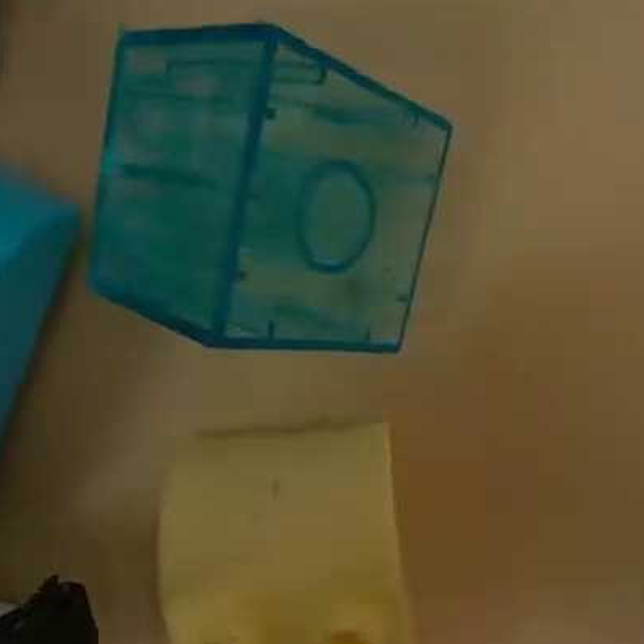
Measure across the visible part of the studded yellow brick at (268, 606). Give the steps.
Actual size ≈ 3.6 cm
Opposite edges: (163, 615), (406, 595)
Apparent size = √((406 − 163)² + (615 − 595)²) = 244 px
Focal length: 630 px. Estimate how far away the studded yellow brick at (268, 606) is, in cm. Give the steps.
Depth = focal length × actual size ÷ apparent size = 630 × 3.6 ÷ 244 = 9.3 cm
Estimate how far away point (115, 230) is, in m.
0.079
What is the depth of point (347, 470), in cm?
9.5
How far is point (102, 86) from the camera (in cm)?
9.0
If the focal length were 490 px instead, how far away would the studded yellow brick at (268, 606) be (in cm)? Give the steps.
Depth = focal length × actual size ÷ apparent size = 490 × 3.6 ÷ 244 = 7.2 cm
